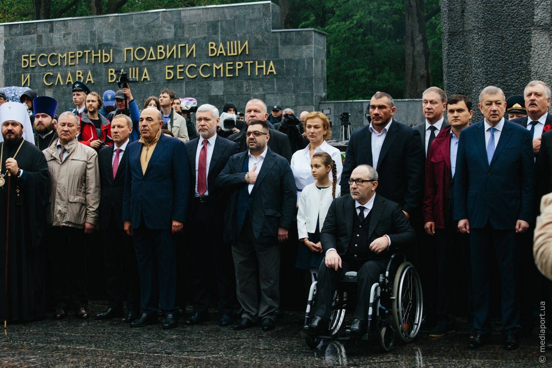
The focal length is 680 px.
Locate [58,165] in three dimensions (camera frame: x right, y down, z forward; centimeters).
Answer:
(-244, -21, 764)

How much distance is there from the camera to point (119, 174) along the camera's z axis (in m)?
7.50

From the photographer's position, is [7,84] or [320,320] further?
[7,84]

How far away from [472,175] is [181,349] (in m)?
2.99

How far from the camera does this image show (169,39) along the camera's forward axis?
18.6 meters

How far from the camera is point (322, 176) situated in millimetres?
6809

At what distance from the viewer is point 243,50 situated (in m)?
18.0

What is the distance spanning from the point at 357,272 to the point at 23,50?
16719mm

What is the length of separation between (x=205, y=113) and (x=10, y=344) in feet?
9.83

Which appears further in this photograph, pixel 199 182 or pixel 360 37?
pixel 360 37

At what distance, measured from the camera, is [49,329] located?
6996mm

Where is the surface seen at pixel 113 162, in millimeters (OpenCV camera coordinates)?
(-1812, -239, 7602)

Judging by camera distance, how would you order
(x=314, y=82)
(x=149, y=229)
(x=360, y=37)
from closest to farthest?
(x=149, y=229) → (x=314, y=82) → (x=360, y=37)

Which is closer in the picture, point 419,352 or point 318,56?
point 419,352

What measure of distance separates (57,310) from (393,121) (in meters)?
4.23

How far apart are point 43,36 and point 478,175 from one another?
16677mm

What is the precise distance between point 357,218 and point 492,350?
160cm

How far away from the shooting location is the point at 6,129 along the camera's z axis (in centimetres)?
746

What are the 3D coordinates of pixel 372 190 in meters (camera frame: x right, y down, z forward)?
(0.88, 0.06, 6.18)

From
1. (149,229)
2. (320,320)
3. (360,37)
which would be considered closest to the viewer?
(320,320)

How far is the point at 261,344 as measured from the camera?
618cm

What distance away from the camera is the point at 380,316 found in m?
5.77

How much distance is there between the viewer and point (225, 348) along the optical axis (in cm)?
602
